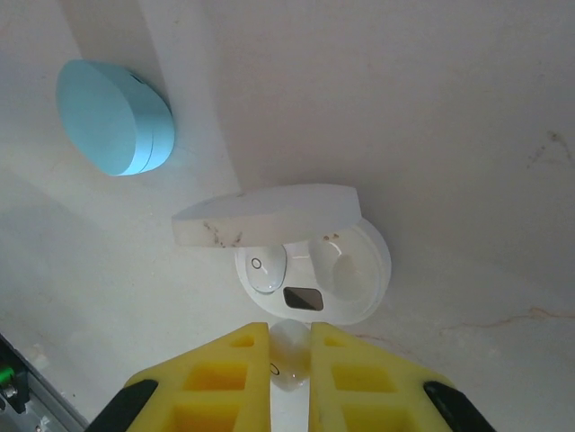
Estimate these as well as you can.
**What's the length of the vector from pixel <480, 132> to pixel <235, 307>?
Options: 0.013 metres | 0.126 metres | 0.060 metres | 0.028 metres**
0.126 metres

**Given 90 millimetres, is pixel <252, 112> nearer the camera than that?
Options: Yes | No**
No

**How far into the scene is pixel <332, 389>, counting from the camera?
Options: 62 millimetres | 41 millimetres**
62 millimetres

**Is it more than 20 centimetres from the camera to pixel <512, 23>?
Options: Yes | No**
No

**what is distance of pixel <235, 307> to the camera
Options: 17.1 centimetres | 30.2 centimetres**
17.1 centimetres

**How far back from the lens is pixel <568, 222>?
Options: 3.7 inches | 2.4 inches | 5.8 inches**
3.7 inches

